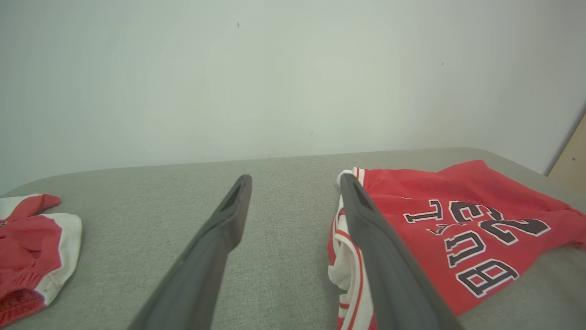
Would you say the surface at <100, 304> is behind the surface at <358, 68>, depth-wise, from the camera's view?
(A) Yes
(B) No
B
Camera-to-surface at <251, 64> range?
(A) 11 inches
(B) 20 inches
B
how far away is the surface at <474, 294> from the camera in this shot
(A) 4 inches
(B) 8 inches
B
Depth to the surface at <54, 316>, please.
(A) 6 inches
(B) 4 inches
A
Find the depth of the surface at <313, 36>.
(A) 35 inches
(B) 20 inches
B
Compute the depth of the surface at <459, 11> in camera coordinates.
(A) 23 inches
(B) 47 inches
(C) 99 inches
A
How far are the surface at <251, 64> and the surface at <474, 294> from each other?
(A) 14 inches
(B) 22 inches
B
